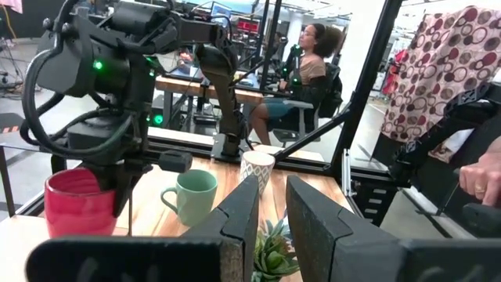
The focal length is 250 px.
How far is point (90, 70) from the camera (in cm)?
24.8
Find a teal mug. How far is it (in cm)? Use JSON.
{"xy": [194, 195], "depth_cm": 50.5}
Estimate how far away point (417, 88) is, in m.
2.526
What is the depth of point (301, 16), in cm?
410.0
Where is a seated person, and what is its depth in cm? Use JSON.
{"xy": [304, 76], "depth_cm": 214.4}
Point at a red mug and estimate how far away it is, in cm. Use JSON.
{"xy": [78, 205], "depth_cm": 30.3}
